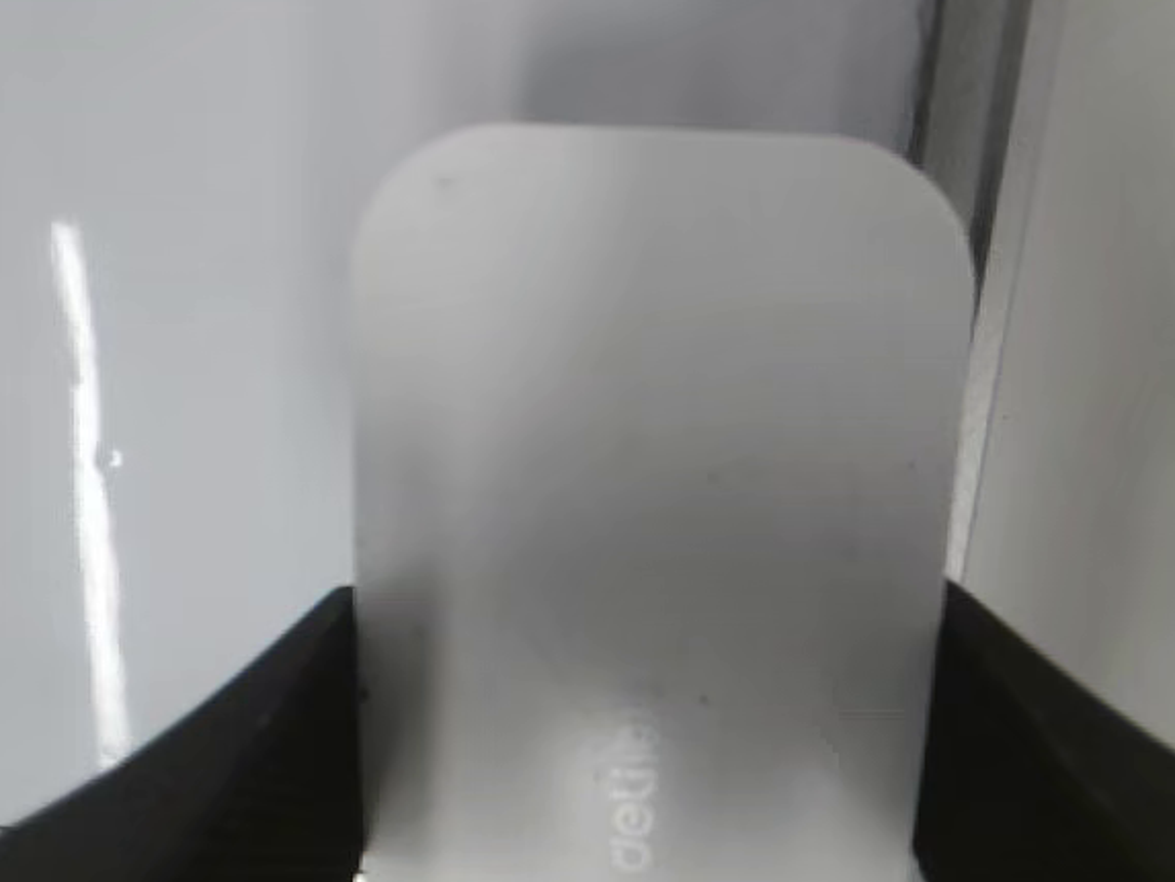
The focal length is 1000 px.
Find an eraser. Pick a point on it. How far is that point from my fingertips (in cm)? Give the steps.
Where the fingertips would meet: pixel (636, 647), depth ≈ 12.1 cm
Eraser: pixel (653, 495), depth ≈ 10.1 cm
Ahead = object depth - fingertip depth = 10.1 - 12.1 = -2.0 cm
Right of the fingertips ≈ 0.2 cm
Down from the fingertips ≈ -2.0 cm
Straight-line distance = √(ahead² + right² + down²) = √((-2.0)² + 0.2² + (-2.0)²) = 2.8 cm
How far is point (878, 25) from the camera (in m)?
0.147
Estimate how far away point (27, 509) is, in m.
0.182
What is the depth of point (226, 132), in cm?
16.0
